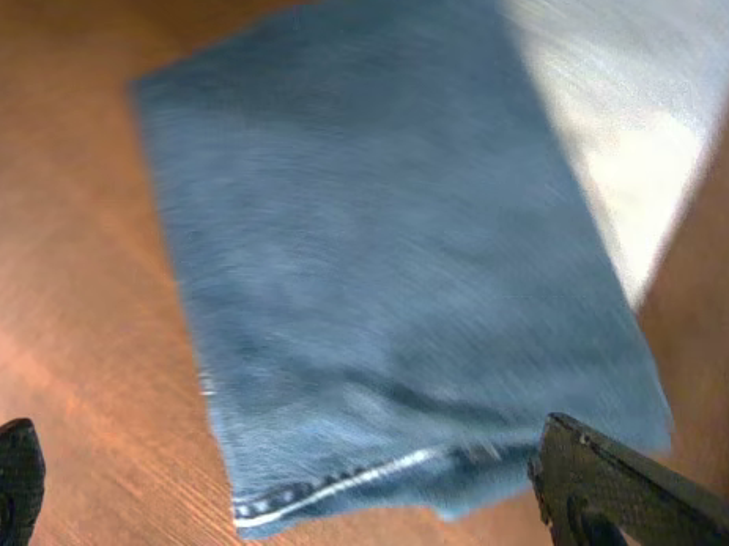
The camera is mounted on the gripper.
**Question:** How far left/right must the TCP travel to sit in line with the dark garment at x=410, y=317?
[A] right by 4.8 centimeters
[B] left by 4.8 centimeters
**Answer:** A

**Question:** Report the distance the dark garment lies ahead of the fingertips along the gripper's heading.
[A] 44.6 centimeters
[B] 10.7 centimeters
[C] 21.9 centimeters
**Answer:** B

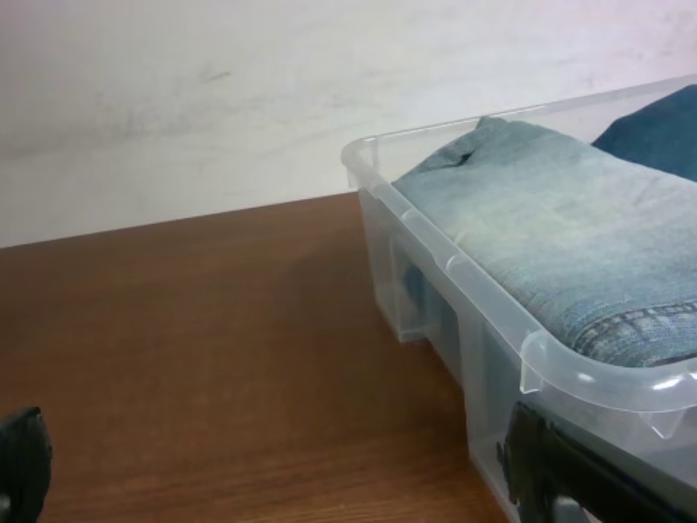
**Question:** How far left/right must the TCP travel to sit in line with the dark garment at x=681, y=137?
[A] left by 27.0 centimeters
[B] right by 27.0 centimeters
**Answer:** B

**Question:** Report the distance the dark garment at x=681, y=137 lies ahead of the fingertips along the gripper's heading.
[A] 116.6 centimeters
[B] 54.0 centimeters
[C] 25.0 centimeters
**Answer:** C

